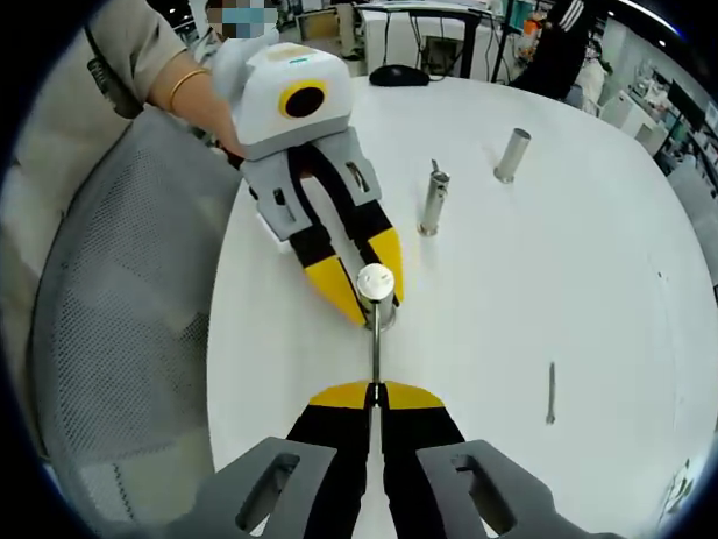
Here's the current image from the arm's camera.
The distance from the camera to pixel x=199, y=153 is 22.0 centimetres.
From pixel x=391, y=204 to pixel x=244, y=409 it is 21.8 centimetres.
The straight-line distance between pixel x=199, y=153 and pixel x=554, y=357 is 41.1 centimetres.
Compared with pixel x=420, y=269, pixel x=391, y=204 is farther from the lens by 3.2 centimetres.
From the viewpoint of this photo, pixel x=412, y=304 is 18.0 centimetres away.
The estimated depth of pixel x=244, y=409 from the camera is 15.4 centimetres.
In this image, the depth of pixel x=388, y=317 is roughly 16.2 centimetres.
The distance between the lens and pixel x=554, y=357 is 14.6 centimetres.
